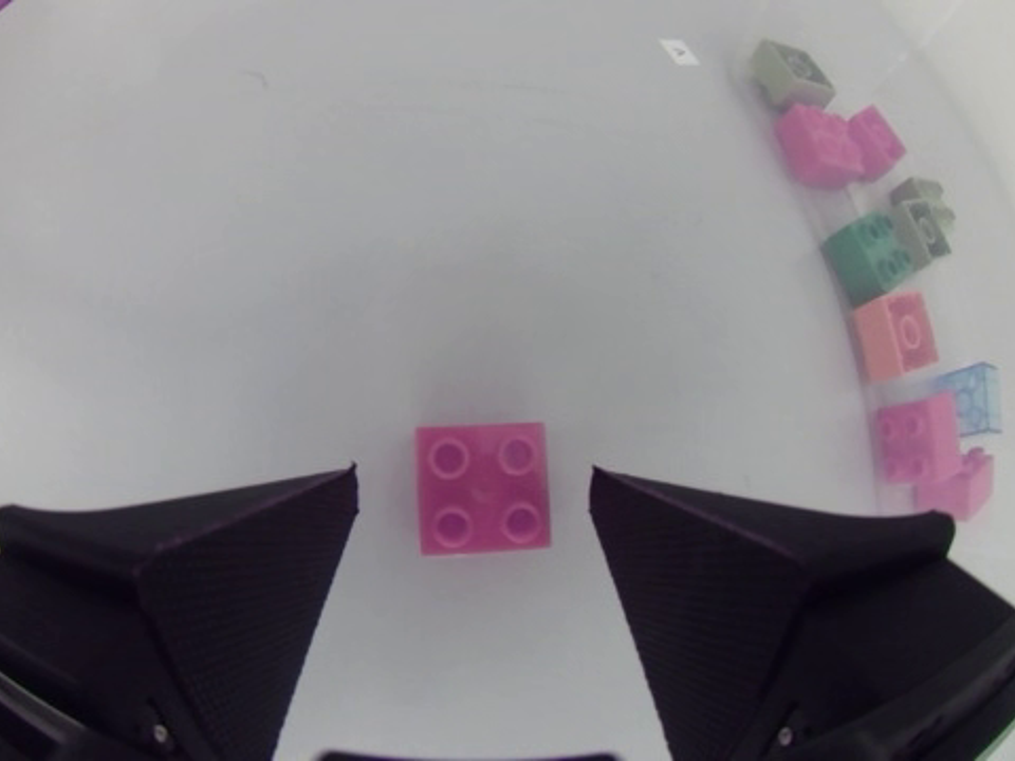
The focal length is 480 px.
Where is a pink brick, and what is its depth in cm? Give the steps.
Pixel: (483, 487)
Edge pixels: (478, 423), (485, 552)
Size in the image = √((485 - 478)² + (552 - 423)²) = 129 px
Actual size ≈ 3.1 cm
Distance = focal length × actual size / size in the image = 480 × 3.1 / 129 = 11.5 cm
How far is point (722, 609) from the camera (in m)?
0.057
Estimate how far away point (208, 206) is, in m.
0.141
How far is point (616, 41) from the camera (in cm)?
17.7
